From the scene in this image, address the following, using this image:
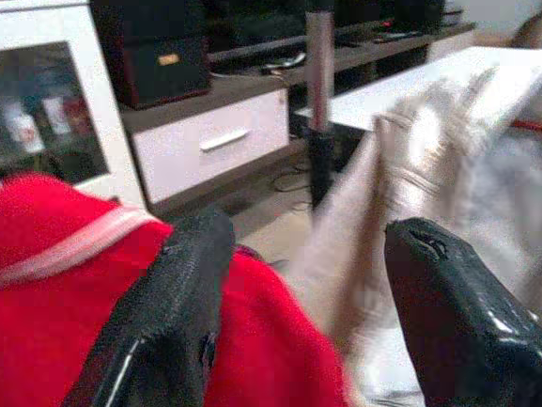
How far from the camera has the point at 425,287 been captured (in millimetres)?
74

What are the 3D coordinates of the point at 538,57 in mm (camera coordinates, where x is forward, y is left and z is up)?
(231, -167, 91)

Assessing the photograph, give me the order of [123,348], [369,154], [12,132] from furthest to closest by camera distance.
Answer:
[12,132] → [369,154] → [123,348]

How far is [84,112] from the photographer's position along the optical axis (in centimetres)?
83.3

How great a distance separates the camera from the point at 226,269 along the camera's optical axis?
9.3 centimetres

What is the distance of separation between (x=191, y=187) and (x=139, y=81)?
0.972 feet

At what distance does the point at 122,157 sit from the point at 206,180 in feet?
0.83

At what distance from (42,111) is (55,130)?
4.4 centimetres

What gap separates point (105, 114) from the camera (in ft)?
2.75

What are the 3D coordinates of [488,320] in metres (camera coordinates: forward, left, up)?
(0.060, -0.035, -0.019)

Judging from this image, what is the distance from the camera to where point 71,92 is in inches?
31.99

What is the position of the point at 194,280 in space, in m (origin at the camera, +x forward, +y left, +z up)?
(0.068, 0.014, -0.014)

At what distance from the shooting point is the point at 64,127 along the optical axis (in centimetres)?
82.4

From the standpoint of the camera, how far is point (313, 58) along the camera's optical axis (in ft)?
1.23

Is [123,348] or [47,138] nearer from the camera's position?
[123,348]

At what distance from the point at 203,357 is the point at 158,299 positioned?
16 millimetres

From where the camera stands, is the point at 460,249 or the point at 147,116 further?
the point at 147,116

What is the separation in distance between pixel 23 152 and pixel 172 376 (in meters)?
0.90

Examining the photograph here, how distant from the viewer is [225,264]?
9.2 cm

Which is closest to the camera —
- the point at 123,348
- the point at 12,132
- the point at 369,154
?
the point at 123,348

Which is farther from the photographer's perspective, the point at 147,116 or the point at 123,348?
the point at 147,116

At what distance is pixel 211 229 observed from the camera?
0.271ft
